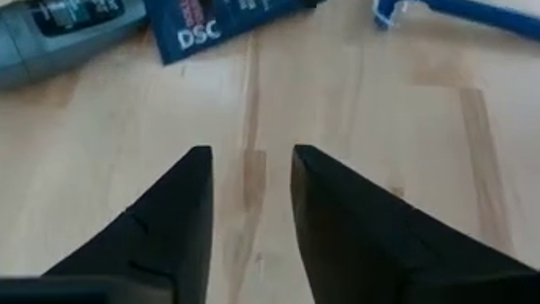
Give me the fingertip distance to the blue DSC tube.
Approximately 19.3 centimeters
what depth is the blue razor at
Approximately 28.1 centimeters
gripper has to go left to reach the blue razor?
No
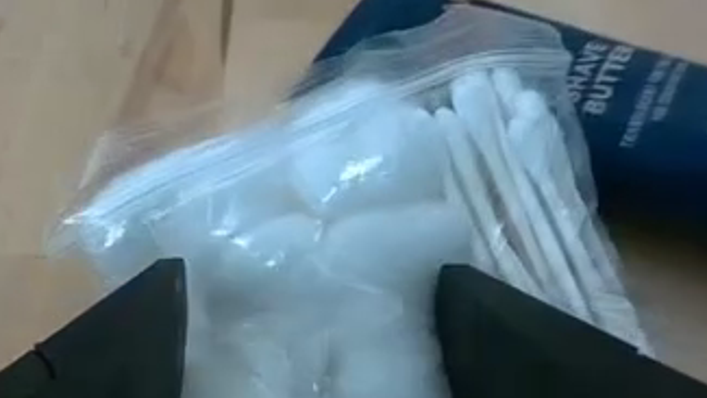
Give me the fingertip distance to the dark blue tube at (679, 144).
Approximately 6.5 centimeters
